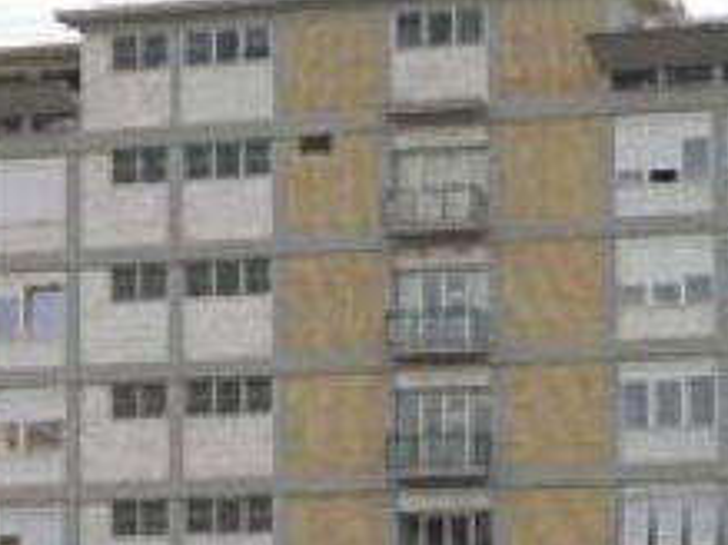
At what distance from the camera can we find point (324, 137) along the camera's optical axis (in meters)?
67.5

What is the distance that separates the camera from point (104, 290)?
225ft

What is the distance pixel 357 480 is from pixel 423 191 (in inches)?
222

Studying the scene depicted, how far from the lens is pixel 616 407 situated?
65.0 metres

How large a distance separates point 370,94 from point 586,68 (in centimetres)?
426

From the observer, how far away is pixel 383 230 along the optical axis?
67077 mm

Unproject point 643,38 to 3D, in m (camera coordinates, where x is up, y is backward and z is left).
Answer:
(4.40, -65.93, -5.24)

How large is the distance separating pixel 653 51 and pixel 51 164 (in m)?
12.2

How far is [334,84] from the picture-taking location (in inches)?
2664

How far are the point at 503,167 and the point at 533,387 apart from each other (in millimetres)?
4255

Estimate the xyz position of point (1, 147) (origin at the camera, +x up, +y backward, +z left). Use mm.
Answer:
(2461, -69358, 7154)

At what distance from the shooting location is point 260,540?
66633mm

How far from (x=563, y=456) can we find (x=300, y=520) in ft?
17.1

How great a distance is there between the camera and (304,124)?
222ft

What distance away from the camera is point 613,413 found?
213 ft

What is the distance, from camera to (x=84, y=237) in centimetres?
6890

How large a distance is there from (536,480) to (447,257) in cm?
464

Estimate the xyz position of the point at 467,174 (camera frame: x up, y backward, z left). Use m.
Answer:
(1.86, -66.78, -1.96)
